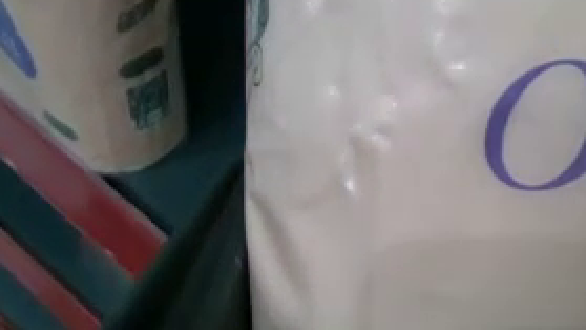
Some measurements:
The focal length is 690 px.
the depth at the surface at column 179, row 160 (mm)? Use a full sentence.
Along the camera's viewing axis, the surface at column 179, row 160 is 442 millimeters out.
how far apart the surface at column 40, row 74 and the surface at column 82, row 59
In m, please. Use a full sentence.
Between the surface at column 40, row 74 and the surface at column 82, row 59, the distance is 0.044 meters.
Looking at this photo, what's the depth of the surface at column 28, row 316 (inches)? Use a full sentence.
In camera coordinates, the surface at column 28, row 316 has a depth of 48.1 inches.
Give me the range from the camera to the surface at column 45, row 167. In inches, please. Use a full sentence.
Along the camera's viewing axis, the surface at column 45, row 167 is 18.0 inches out.
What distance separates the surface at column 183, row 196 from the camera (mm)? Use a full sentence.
The distance from the camera to the surface at column 183, row 196 is 428 millimeters.
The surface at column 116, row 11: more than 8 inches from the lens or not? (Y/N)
Y
